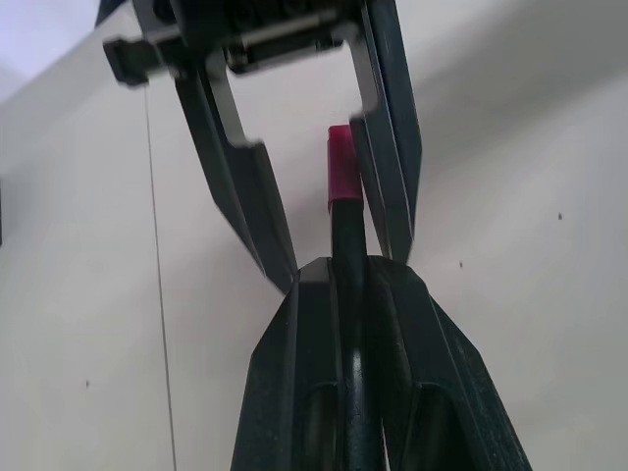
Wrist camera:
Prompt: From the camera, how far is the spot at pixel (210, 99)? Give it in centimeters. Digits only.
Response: 10.4

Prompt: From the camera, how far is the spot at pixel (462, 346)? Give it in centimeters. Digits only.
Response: 6.5

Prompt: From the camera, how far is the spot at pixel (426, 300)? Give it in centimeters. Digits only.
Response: 7.0

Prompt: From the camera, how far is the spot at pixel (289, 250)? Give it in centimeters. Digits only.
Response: 11.3

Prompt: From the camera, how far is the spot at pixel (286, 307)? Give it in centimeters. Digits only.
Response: 7.7

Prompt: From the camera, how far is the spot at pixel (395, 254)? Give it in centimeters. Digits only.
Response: 11.1

